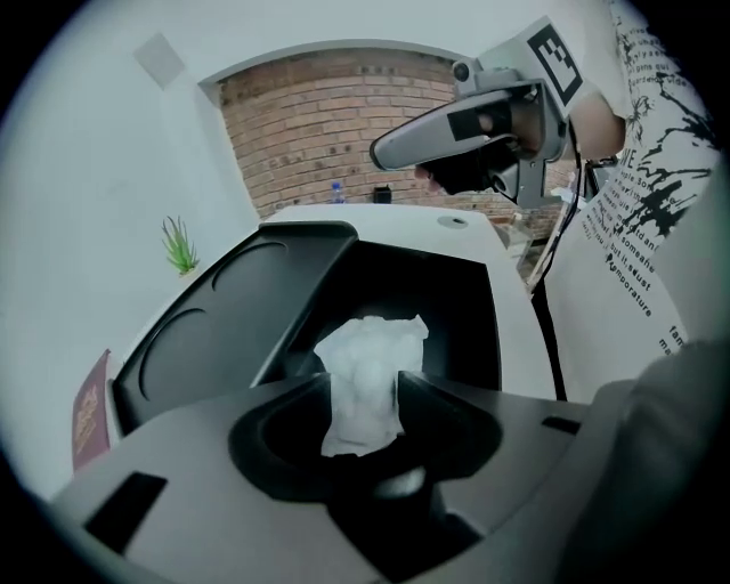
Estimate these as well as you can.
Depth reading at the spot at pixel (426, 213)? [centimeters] 44.2 cm.
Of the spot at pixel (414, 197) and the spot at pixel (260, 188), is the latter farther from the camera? No.
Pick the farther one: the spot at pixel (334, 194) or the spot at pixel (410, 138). The spot at pixel (334, 194).
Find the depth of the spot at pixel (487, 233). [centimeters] 34.3 cm.
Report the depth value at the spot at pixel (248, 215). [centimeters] 95.7 cm.
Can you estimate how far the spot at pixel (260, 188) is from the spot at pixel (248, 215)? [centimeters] 19.4 cm.
